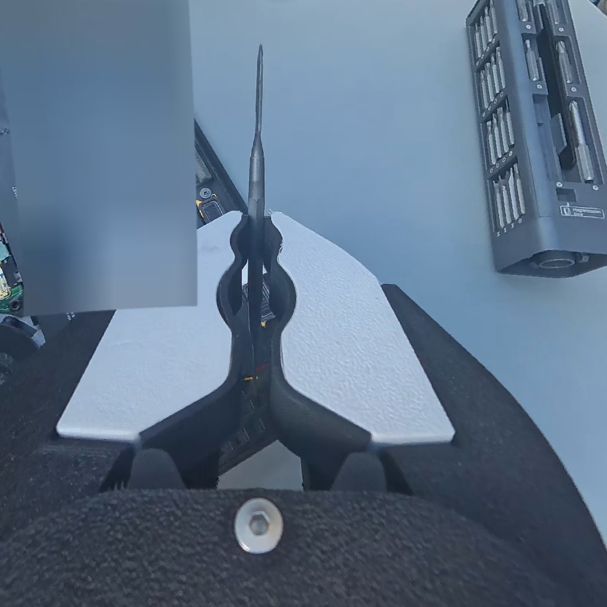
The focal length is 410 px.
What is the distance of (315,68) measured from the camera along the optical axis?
0.766 feet

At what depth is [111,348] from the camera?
0.08 meters

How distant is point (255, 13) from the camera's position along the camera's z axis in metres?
0.23

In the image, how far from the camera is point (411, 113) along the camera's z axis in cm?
23.6

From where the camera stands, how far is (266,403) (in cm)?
18.3

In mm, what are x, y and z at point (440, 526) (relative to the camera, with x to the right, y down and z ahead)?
(16, 26, 57)

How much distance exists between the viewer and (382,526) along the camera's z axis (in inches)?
2.20

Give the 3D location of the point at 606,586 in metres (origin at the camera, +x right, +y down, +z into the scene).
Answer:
(0.035, 0.032, 0.059)

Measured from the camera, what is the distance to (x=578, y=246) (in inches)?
7.38

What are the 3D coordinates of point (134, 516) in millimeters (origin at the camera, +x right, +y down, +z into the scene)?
(-22, 25, 52)

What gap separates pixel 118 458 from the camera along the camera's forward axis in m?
0.06

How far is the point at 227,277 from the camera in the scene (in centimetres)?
9.6
